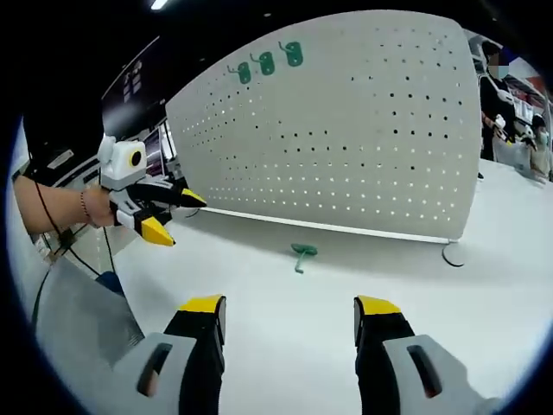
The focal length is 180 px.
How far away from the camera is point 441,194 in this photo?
202 mm

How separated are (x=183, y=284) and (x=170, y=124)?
0.465 meters

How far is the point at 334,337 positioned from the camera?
164 mm

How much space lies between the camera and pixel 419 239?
0.256 meters

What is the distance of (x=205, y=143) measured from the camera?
0.398 metres

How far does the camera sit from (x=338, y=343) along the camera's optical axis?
15.6 centimetres

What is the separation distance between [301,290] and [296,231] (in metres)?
0.144

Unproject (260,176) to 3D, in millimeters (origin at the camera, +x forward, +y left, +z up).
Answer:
(364, 53, 72)

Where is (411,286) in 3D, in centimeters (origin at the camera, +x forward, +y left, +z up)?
(19.1, -16.9, -10.1)

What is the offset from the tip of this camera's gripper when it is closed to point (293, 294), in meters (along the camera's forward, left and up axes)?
(0.104, 0.002, -0.056)

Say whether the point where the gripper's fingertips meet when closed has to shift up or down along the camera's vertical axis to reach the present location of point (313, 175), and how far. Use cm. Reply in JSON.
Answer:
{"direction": "up", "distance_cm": 11.9}

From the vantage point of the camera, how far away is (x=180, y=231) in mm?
462

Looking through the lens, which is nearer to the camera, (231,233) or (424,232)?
(424,232)

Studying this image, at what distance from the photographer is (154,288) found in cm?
26.9

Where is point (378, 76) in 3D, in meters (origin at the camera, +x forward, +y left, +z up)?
(0.170, -0.121, 0.181)

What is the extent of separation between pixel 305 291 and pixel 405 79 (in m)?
0.321

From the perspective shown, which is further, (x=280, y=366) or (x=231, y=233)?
(x=231, y=233)

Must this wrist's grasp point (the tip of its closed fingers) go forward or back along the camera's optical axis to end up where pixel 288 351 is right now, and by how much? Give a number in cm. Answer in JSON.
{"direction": "forward", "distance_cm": 3.2}

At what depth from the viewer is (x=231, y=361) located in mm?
151

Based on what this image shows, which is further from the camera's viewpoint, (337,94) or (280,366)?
(337,94)

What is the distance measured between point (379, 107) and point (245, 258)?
1.062 feet

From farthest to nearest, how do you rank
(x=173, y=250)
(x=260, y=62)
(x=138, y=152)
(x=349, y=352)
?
(x=173, y=250) → (x=260, y=62) → (x=138, y=152) → (x=349, y=352)

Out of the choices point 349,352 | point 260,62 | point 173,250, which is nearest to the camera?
point 349,352

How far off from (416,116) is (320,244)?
0.258 metres

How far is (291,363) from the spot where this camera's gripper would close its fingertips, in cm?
10.7

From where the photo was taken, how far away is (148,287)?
0.271 m

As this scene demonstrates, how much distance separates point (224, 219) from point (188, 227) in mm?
115
